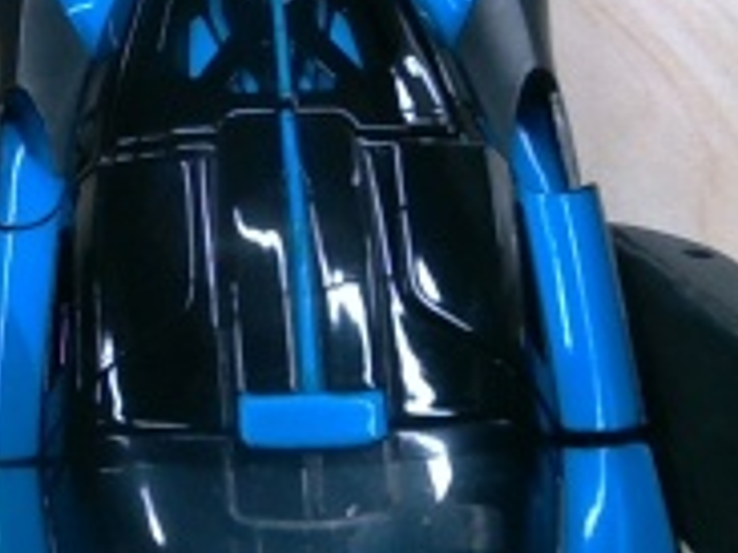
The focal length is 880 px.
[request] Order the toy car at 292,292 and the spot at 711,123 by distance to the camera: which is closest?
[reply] toy car at 292,292
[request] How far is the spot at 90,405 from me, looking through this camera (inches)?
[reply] 2.9
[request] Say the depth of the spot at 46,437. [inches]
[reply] 2.9
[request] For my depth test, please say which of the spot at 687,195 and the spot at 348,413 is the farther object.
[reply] spot at 687,195
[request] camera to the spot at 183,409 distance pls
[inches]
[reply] 2.8
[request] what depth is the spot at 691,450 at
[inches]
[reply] 3.1
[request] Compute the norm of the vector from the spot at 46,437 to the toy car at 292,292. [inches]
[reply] 1.0
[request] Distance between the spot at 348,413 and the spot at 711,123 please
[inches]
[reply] 3.4
